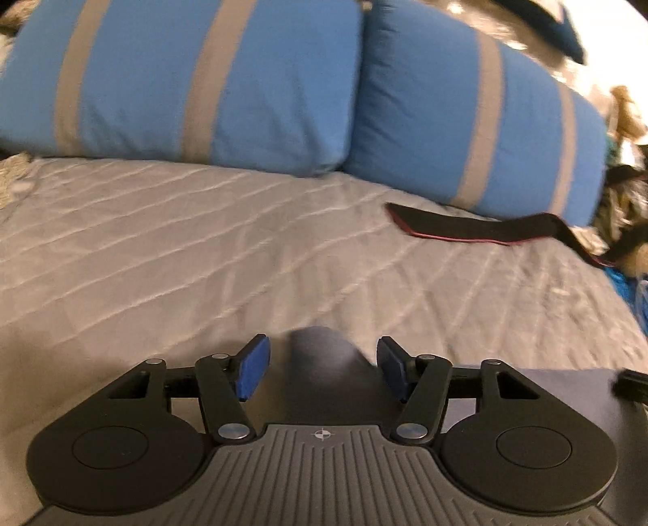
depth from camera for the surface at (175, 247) 23.3 cm
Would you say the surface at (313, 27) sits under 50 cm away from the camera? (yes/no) Yes
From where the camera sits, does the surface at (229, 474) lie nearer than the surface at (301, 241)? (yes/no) Yes
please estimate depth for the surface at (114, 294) 17.9 cm
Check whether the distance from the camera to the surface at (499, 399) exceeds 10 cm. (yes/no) No
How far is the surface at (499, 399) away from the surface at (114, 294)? 22.8 cm
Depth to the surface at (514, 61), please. 33.5 cm
